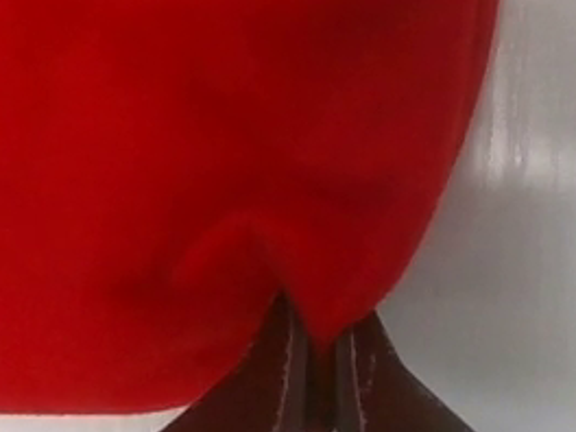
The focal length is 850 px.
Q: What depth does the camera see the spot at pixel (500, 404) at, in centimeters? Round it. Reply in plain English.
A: Seen from the camera, the spot at pixel (500, 404) lies at a depth of 16 centimeters.
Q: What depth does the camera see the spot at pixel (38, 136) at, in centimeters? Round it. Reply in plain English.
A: Seen from the camera, the spot at pixel (38, 136) lies at a depth of 17 centimeters.
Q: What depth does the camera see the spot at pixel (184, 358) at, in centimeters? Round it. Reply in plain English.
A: Seen from the camera, the spot at pixel (184, 358) lies at a depth of 18 centimeters.
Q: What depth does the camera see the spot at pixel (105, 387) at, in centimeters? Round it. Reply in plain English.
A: Seen from the camera, the spot at pixel (105, 387) lies at a depth of 18 centimeters.
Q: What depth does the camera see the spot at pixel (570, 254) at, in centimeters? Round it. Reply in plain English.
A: Seen from the camera, the spot at pixel (570, 254) lies at a depth of 15 centimeters.
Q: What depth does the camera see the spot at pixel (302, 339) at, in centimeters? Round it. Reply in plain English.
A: Seen from the camera, the spot at pixel (302, 339) lies at a depth of 12 centimeters.
